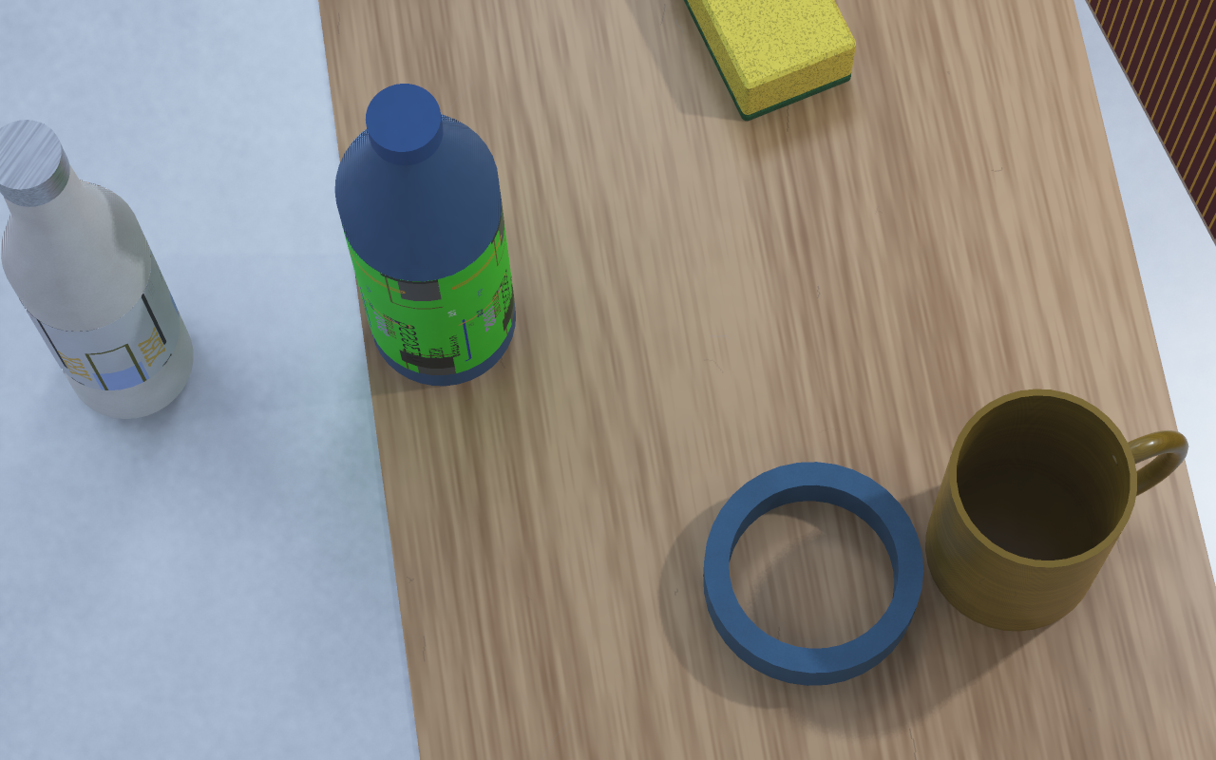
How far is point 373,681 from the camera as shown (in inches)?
47.92

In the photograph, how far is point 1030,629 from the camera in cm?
121.7

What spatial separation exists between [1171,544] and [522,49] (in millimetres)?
393

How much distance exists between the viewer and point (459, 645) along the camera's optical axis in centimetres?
122.0

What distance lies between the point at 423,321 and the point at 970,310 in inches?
10.54

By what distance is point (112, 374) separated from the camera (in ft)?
3.954

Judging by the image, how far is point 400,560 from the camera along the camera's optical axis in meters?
1.234

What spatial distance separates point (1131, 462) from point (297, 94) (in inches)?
17.75

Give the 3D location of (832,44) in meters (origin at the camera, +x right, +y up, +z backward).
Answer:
(0.107, 0.159, -1.277)

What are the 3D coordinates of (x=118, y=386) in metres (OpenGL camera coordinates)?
(-0.222, -0.003, -1.219)

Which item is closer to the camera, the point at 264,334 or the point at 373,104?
the point at 373,104

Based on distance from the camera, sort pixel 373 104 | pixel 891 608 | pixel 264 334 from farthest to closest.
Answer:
pixel 264 334 > pixel 891 608 > pixel 373 104

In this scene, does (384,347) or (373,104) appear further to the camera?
(384,347)

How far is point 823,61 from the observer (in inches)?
50.31

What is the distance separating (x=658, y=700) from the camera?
1210mm

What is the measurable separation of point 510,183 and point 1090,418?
1.028ft

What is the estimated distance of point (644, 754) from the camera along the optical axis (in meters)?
1.201
